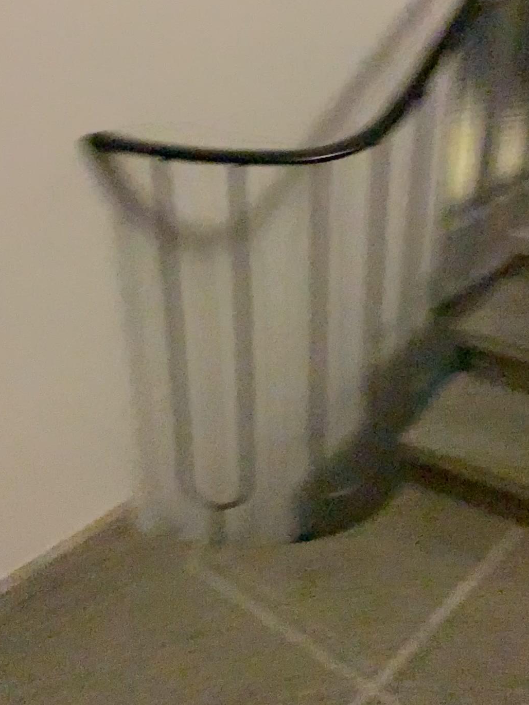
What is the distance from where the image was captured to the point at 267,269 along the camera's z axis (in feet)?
6.78

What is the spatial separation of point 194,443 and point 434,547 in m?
0.64

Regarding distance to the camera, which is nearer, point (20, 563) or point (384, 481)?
point (20, 563)

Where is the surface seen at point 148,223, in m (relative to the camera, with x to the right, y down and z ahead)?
(-0.24, -0.27, 1.72)

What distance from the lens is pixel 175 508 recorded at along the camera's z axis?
211cm

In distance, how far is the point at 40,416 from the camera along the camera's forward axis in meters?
1.67

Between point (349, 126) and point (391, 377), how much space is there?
97cm

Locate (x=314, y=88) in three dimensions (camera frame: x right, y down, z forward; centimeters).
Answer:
(12, -65, 199)

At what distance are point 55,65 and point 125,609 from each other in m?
1.08

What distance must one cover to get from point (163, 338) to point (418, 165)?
1084mm

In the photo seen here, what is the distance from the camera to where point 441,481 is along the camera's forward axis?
2032mm

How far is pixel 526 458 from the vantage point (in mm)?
1909

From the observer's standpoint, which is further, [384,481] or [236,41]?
[384,481]

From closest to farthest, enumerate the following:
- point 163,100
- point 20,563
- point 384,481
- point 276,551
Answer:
point 163,100 → point 20,563 → point 276,551 → point 384,481

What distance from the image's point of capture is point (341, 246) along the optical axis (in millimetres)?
2287

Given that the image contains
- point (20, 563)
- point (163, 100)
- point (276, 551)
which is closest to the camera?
point (163, 100)

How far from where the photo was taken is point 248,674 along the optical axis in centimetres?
158

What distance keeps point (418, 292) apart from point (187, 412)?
3.70 ft

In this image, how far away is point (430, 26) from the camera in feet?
7.64

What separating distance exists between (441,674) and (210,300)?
3.13 ft

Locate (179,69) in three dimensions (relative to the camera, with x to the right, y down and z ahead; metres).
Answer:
(-0.17, -0.57, 1.64)

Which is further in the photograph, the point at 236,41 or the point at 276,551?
the point at 276,551

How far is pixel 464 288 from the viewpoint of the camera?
252 cm
